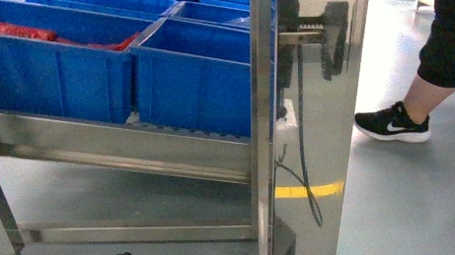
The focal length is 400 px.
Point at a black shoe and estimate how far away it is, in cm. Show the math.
Location: (391, 123)
Edge pixels: (392, 105), (392, 140)
Apparent span = 140 - 105 = 35 px
Physical span: about 12.9 cm
Depth = focal length * physical span / apparent span = 400 * 12.9 / 35 = 147.4 cm
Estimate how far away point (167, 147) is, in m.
0.87
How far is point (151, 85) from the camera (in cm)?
84.2
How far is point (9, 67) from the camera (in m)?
0.82
